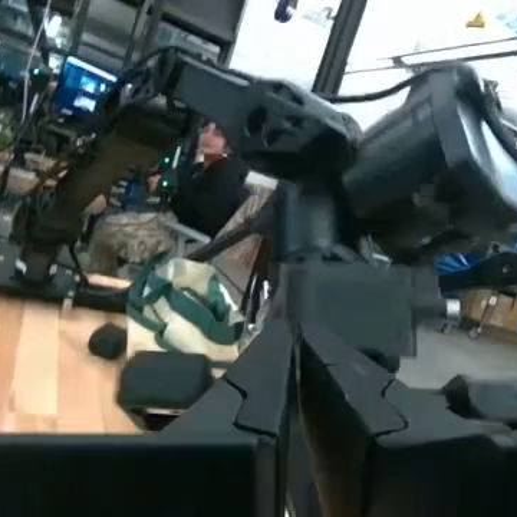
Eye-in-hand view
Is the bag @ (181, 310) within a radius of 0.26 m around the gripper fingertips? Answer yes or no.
No.
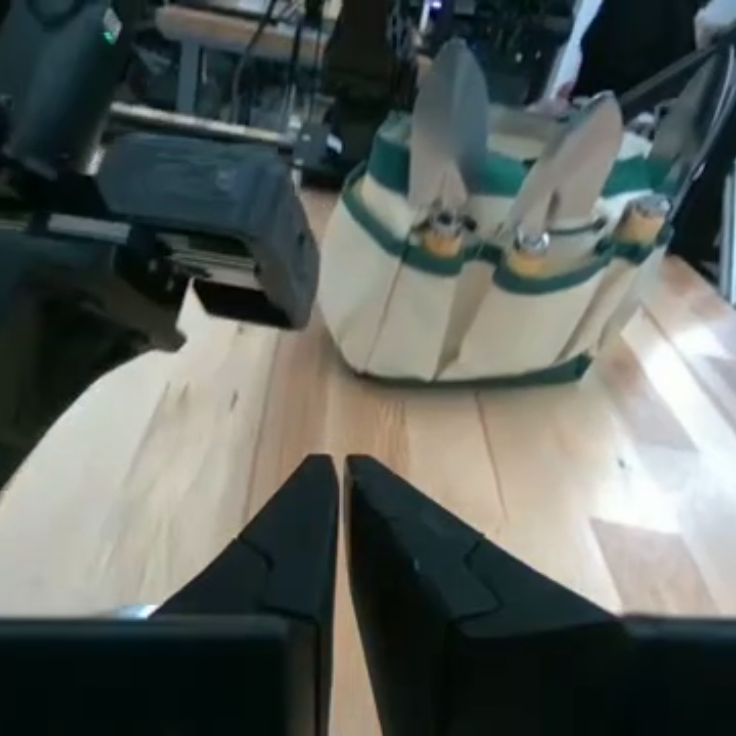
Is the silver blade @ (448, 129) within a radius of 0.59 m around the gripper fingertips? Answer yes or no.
Yes.
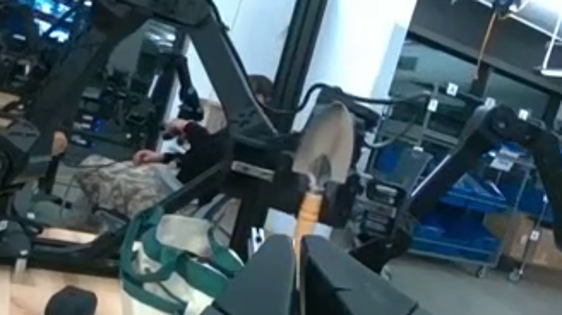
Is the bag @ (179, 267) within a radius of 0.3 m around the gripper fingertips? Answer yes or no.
No.
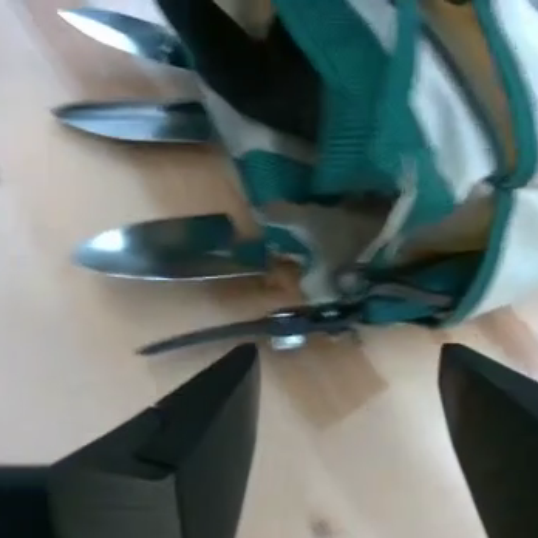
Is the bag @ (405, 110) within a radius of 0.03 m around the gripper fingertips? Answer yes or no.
No.
